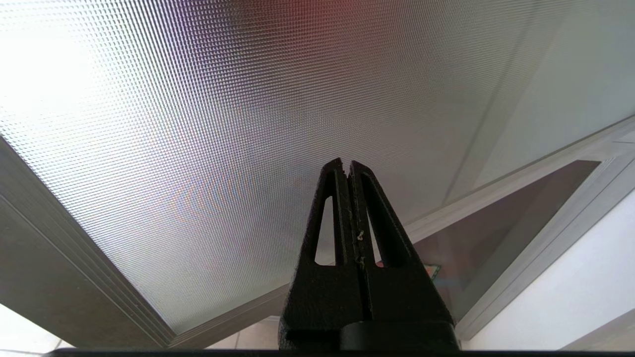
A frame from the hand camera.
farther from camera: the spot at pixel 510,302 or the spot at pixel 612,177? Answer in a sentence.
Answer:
The more distant is the spot at pixel 510,302.
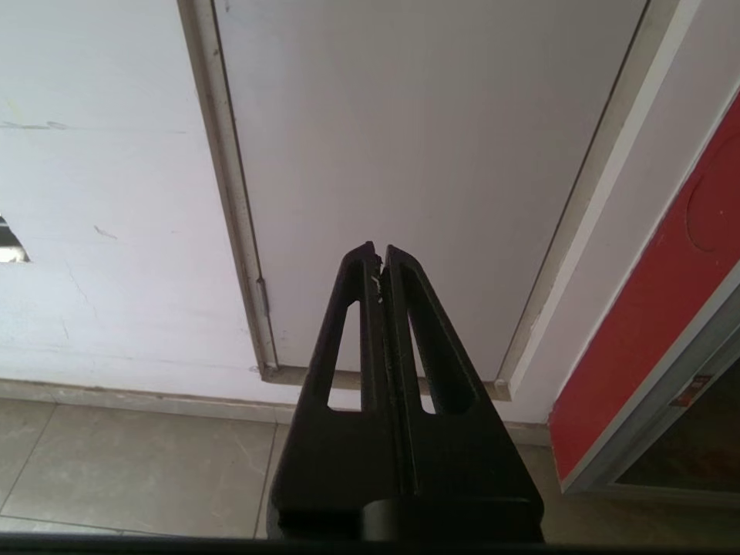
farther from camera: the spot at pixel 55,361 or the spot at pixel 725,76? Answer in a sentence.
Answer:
The more distant is the spot at pixel 55,361.
